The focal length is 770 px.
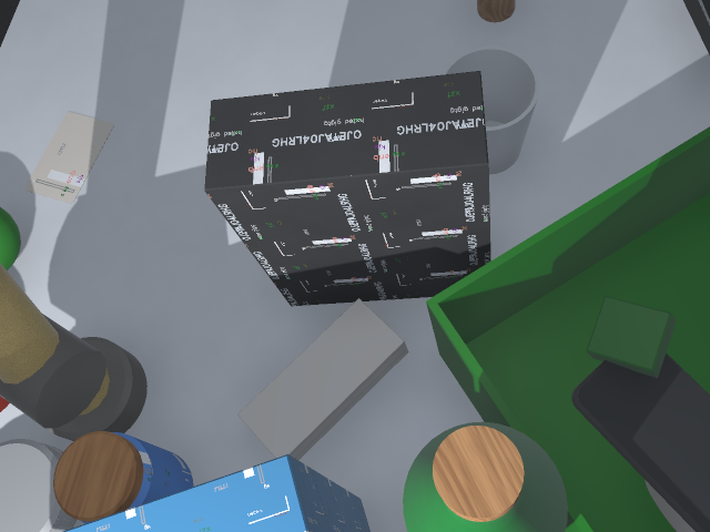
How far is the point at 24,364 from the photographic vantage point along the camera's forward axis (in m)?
0.485

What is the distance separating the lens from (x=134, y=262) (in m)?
0.658

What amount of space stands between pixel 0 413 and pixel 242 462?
0.689 feet

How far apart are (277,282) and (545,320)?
20.0 centimetres

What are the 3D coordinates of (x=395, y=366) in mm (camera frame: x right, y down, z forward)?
(31, 76, 585)

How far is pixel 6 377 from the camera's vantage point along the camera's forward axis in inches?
19.43

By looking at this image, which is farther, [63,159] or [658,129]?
[63,159]

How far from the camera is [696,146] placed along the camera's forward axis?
48.6 centimetres

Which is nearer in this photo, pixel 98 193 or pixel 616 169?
pixel 616 169

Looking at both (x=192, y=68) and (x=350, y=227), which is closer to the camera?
(x=350, y=227)

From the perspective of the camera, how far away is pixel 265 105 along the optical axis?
17.68 inches

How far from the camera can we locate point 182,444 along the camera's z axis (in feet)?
1.937

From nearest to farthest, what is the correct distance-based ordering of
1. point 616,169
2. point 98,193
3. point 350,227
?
point 350,227
point 616,169
point 98,193

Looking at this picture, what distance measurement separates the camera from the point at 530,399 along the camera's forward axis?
0.556 metres

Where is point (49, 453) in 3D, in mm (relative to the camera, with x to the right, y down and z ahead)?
(-225, 139, 571)

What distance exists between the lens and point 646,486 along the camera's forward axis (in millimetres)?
522

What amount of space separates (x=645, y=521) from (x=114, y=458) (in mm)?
348

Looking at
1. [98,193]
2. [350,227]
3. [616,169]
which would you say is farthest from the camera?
[98,193]

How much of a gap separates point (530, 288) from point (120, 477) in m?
0.302

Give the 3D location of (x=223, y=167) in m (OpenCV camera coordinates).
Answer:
(-0.074, -0.056, 0.438)

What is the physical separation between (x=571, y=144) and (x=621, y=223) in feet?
0.383

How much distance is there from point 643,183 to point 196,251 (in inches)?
14.05

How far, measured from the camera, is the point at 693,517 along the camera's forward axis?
454 millimetres
